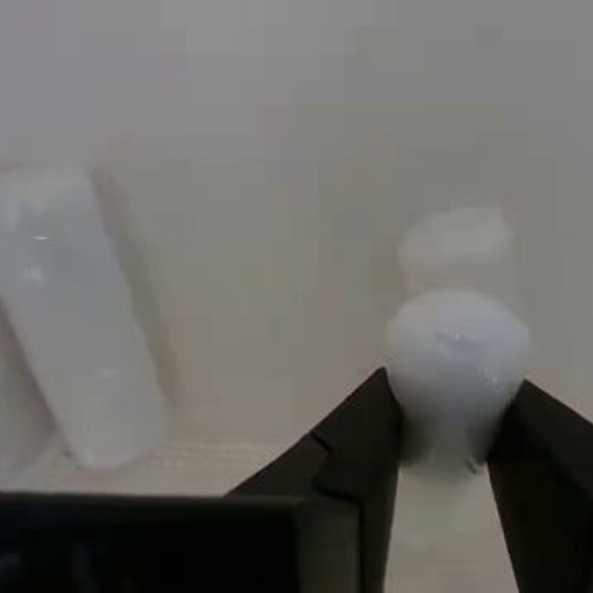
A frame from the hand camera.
Operator: Would the short white tube sit on the right once the photo is rotated through 180 degrees?
Robot: yes
Operator: Which word wrongly describes where the small white round-capped bottle at (457, 366) is relative to the short white tube, left or right?
Robot: left
Operator: Where would the small white round-capped bottle at (457, 366) land, bottom or top, once the image is given a quarter-turn counterclockwise?
Robot: top
